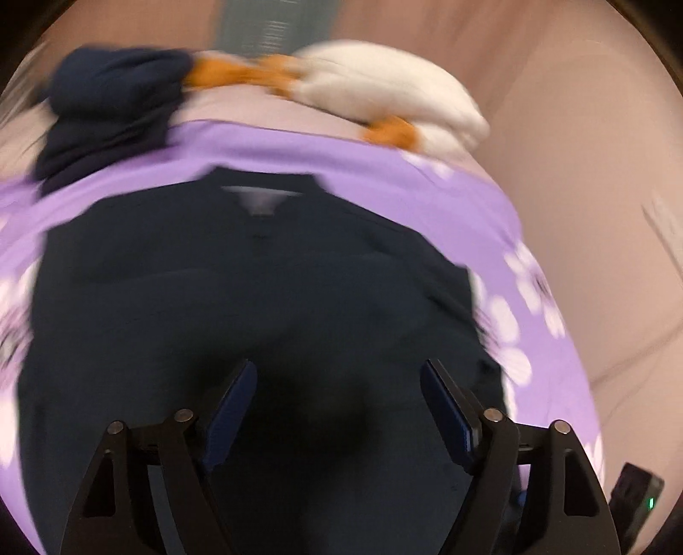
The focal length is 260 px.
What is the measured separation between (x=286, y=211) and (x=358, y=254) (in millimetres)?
115

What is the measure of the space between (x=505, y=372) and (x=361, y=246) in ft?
0.943

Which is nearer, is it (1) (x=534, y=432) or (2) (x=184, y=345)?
(1) (x=534, y=432)

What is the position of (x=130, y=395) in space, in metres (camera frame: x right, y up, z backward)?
(-0.176, -0.088, -0.154)

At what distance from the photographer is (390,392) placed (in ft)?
0.788

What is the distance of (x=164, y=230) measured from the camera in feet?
0.841

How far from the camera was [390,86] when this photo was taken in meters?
0.411

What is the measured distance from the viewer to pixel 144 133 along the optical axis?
0.256 m

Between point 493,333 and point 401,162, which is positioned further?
point 401,162

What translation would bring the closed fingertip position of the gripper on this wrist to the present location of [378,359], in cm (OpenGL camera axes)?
(3.9, -3.5, -12.8)

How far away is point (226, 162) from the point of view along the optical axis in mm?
359

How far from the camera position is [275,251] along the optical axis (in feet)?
0.988

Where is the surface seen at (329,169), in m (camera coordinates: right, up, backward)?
(-0.020, 0.212, -0.424)

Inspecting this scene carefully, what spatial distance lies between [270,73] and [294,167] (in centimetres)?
40.0

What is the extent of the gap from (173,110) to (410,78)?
464mm

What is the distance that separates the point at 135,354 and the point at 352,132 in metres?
0.547

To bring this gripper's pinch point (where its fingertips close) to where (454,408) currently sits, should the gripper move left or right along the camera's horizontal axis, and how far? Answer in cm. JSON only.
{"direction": "right", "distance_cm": 3.8}

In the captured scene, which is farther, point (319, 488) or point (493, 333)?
point (493, 333)

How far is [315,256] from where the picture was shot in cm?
31.5

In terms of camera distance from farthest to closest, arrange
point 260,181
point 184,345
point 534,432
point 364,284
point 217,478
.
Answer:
1. point 260,181
2. point 364,284
3. point 184,345
4. point 217,478
5. point 534,432

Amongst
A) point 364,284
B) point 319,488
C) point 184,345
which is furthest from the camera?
point 364,284

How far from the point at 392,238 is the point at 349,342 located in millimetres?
187

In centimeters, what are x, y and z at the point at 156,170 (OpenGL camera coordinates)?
(-29.3, 19.2, -31.0)

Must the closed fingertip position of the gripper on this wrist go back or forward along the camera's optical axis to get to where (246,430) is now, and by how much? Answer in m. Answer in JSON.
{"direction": "forward", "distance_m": 0.050}

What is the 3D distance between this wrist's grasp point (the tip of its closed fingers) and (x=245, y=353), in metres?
0.124

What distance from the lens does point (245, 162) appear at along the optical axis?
37.0 cm

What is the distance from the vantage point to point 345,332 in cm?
26.7
